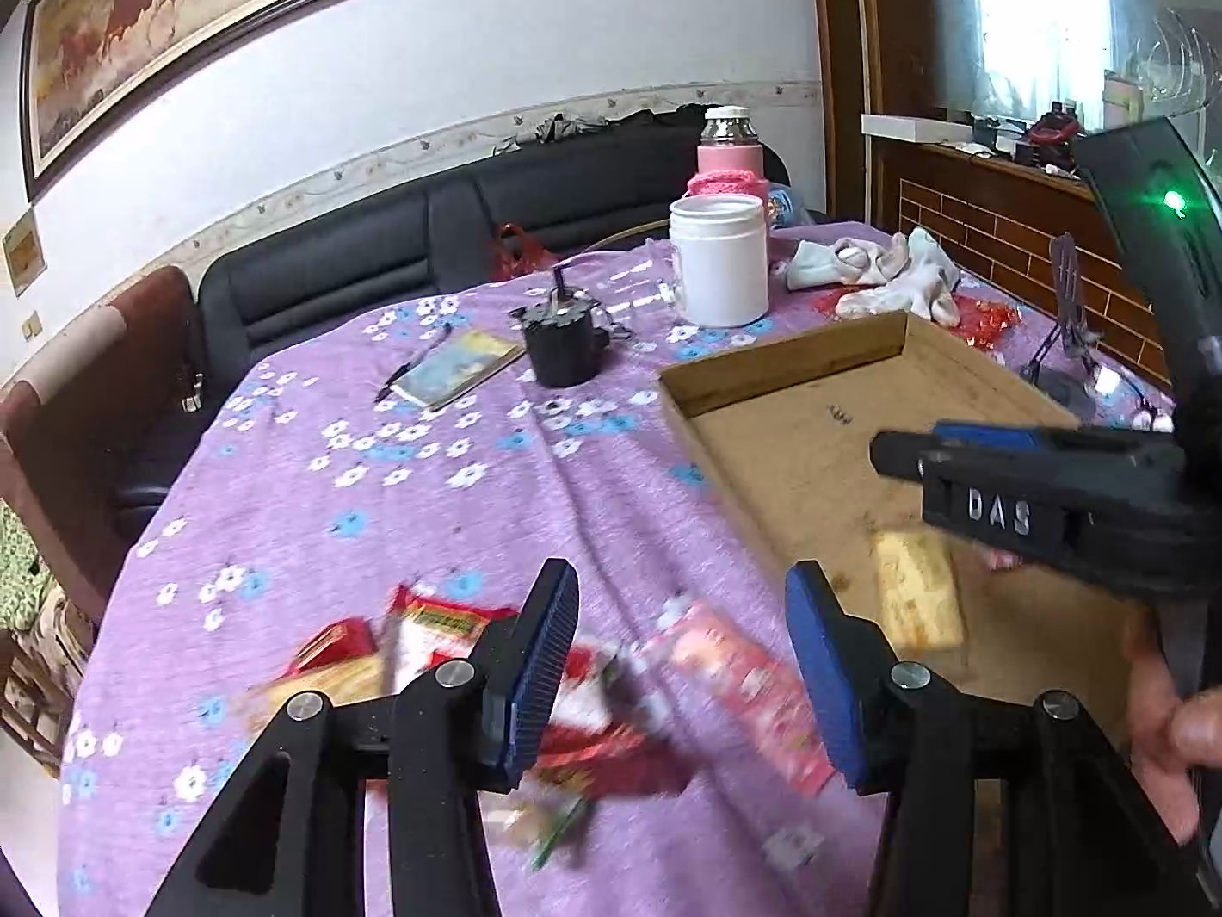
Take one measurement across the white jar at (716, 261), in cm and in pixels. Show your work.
Actual size ≈ 8.2 cm
Edges: (673, 264), (767, 258)
Size in pixels = √((767 − 673)² + (264 − 258)²) = 94 px
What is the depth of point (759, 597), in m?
0.236
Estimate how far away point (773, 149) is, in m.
1.650
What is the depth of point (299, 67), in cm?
99.7
